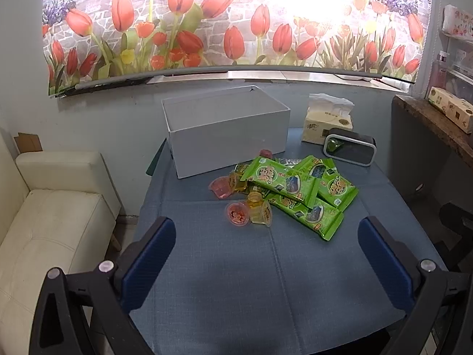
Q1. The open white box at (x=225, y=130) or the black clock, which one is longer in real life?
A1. The open white box.

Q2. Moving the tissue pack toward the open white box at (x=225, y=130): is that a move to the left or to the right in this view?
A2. Left.

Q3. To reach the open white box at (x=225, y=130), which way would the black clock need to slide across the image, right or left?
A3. Left.

